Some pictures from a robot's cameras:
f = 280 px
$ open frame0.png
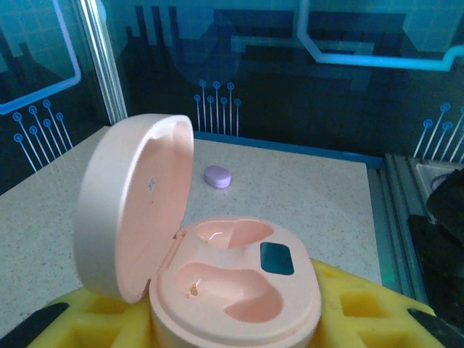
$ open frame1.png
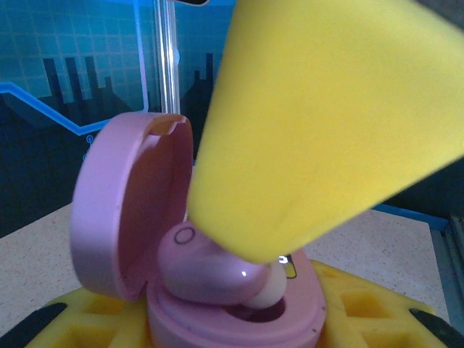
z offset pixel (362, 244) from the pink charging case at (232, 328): 463 mm
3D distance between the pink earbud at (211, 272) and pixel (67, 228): 583 mm
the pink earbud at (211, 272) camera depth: 51 mm
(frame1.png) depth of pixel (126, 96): 696 mm
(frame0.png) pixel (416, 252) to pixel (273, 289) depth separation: 362 mm
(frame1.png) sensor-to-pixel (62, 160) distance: 584 mm
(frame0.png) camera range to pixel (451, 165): 614 mm
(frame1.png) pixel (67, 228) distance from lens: 536 mm
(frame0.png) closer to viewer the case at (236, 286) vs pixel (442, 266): the case at (236, 286)
